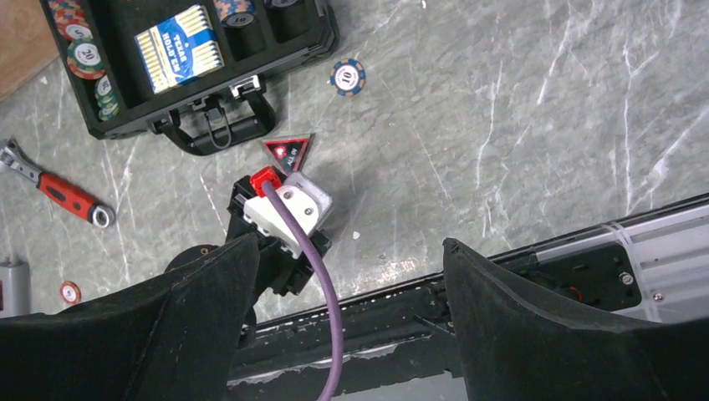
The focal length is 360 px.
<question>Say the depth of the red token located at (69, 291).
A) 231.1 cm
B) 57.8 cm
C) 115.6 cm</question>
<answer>B</answer>
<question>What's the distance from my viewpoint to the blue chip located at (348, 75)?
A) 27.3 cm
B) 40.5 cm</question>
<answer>B</answer>
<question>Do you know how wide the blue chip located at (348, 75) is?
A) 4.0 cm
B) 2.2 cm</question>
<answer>A</answer>
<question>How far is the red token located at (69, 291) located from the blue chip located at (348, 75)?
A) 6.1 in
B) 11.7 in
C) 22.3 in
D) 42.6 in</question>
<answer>C</answer>
